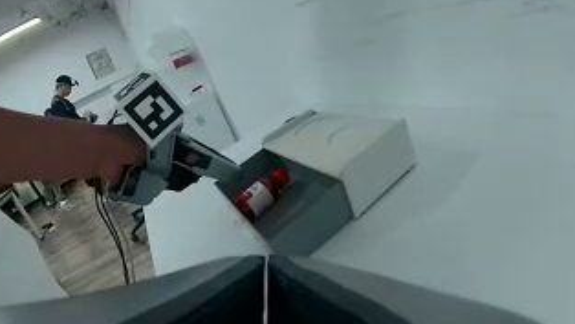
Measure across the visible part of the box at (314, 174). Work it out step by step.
Physical size ≈ 23.4 cm
Edge pixels: (253, 228), (376, 121)
Size in pixels = sqrt((376 - 253)^2 + (228 - 121)^2) = 163 px
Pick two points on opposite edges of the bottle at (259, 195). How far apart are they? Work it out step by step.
Physical size ≈ 9.5 cm
Edge pixels: (242, 213), (285, 170)
Size in pixels = sqrt((285 - 242)^2 + (213 - 170)^2) = 61 px
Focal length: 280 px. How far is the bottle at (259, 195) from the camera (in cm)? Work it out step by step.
Depth = focal length * physical size / size in pixels = 280 * 9.5 / 61 = 43.6 cm
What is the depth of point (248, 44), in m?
1.004
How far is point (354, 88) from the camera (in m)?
0.657
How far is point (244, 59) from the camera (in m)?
1.086
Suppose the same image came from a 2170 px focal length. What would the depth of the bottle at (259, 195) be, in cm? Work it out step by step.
Depth = focal length * physical size / size in pixels = 2170 * 9.5 / 61 = 338.0 cm
